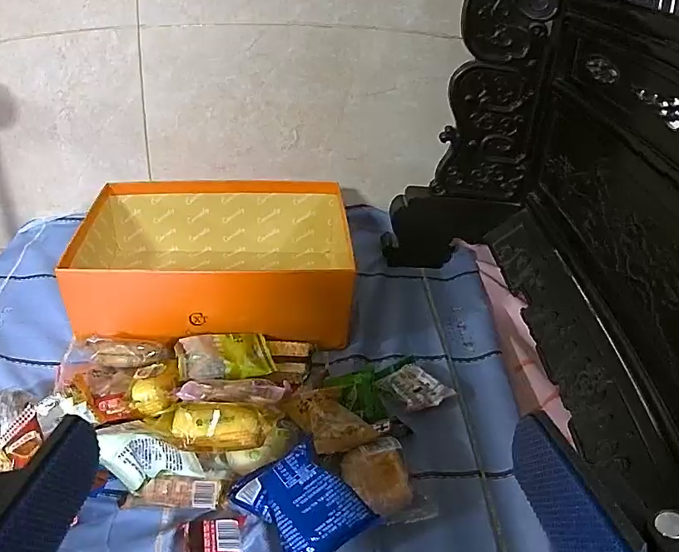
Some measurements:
Question: So how far away from us is the yellow packet @ (x=215, y=426) in this picture? Round it.
Answer: 41 cm

Question: How far back from the lens is the blue biscuit packet @ (x=306, y=497)? Round it.
Answer: 39 cm

Question: the depth at the spot at pixel (x=342, y=234)? Round it.
Answer: 63 cm

Question: From where the camera sits, does the spot at pixel (x=52, y=129) lie nearer than the open orange box @ (x=206, y=305)? (Y/N)
Answer: N

Question: depth of the spot at pixel (x=551, y=375)
Round it.
Answer: 52 cm

Question: Pick the farther one: the spot at pixel (x=220, y=494) or the spot at pixel (x=97, y=226).
Answer: the spot at pixel (x=97, y=226)

Question: Which is nearer to the camera, would you say: the spot at pixel (x=607, y=495) or the spot at pixel (x=534, y=16)?
Answer: the spot at pixel (x=607, y=495)

Question: What distance separates the open orange box @ (x=206, y=305) from the spot at pixel (x=220, y=494)? Round it.
Answer: 21 cm

